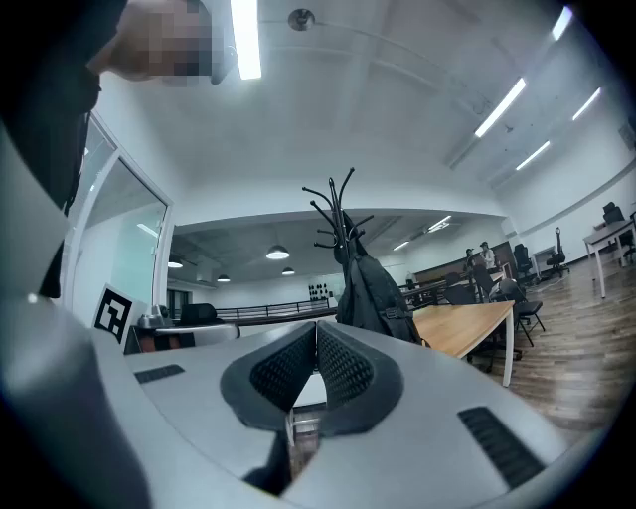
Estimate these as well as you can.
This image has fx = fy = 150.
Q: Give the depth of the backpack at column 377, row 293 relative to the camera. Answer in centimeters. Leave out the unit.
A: 45.1
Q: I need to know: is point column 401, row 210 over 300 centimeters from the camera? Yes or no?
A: no
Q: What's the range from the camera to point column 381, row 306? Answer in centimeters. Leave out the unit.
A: 43.6
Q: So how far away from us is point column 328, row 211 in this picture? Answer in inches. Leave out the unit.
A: 71.3
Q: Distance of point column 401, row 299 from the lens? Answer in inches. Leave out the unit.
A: 18.8
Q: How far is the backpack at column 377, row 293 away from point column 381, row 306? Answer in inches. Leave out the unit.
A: 1.7
